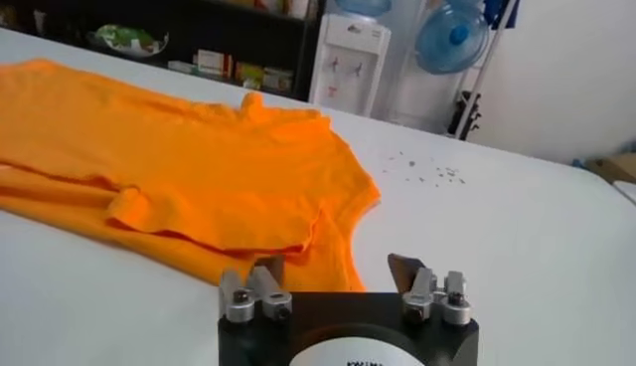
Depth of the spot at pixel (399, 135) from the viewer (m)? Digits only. 0.54
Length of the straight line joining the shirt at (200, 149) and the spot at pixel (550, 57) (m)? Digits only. 1.88
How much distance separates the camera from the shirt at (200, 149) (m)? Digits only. 0.38
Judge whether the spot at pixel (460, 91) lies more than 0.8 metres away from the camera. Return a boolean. true
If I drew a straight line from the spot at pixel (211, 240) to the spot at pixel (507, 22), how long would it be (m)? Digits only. 1.50
